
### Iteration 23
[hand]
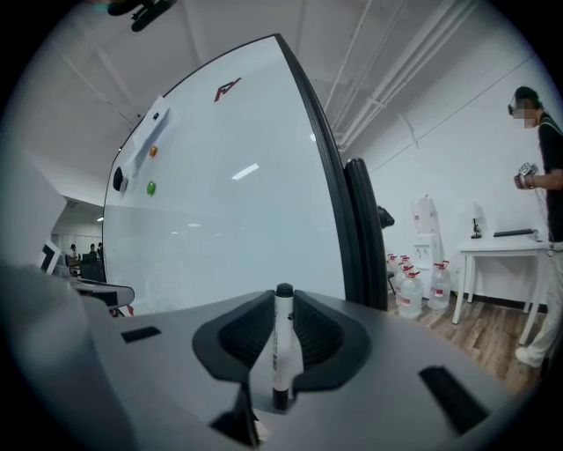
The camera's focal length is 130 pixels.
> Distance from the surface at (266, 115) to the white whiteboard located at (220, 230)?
about 171 mm
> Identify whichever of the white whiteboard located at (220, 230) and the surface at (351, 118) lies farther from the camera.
the surface at (351, 118)
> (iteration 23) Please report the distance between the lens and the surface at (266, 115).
about 157 mm

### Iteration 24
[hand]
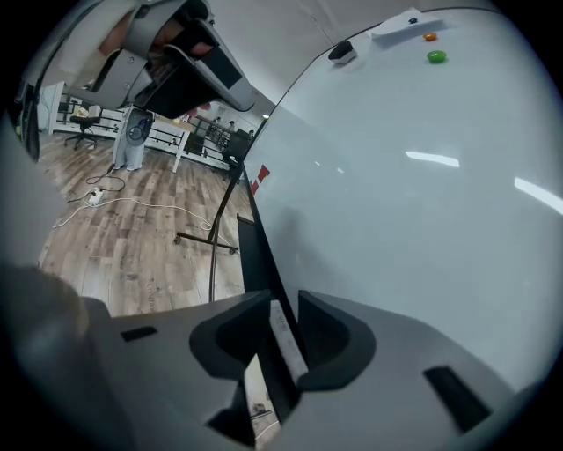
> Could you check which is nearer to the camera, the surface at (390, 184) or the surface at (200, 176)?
the surface at (390, 184)
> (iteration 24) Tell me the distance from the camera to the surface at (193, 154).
about 2724 mm
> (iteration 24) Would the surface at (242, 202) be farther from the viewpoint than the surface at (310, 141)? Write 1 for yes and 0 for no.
1
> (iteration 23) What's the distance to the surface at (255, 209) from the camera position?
about 149 mm
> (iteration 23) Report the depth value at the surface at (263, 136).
about 155 mm
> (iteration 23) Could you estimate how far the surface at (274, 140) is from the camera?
about 151 mm
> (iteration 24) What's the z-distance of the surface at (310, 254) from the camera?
about 148 mm
